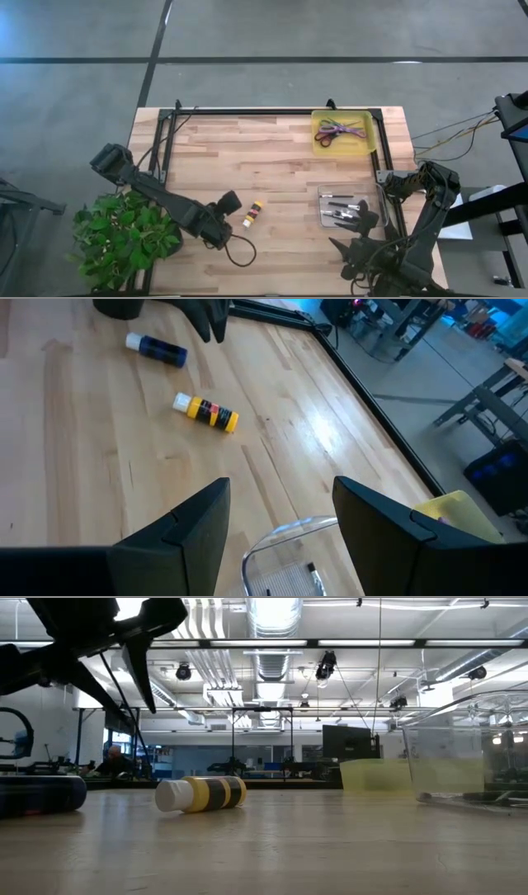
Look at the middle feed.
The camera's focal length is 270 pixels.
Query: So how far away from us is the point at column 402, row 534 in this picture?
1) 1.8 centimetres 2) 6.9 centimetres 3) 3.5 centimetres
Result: 2) 6.9 centimetres
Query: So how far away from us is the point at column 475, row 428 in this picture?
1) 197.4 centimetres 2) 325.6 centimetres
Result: 2) 325.6 centimetres
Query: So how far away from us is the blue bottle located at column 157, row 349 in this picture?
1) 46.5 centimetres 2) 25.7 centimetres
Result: 1) 46.5 centimetres
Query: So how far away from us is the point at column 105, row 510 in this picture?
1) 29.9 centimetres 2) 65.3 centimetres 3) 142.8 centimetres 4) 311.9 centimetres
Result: 1) 29.9 centimetres
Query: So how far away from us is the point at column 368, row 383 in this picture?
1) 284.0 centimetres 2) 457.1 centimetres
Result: 1) 284.0 centimetres
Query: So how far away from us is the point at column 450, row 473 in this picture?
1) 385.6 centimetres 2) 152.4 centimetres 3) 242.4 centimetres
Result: 3) 242.4 centimetres
